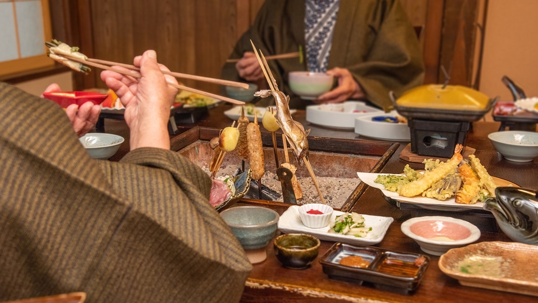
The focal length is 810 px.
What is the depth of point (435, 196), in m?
1.255
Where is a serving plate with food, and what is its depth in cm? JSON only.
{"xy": [439, 183], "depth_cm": 127.6}
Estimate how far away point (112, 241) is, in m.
0.981
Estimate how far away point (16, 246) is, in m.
0.971
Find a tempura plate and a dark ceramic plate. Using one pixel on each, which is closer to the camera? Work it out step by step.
Tempura plate: at (424, 199), depth ≈ 125.7 cm
Dark ceramic plate: at (377, 267), depth ≈ 106.1 cm
Depths: 106.1 < 125.7
Answer: dark ceramic plate
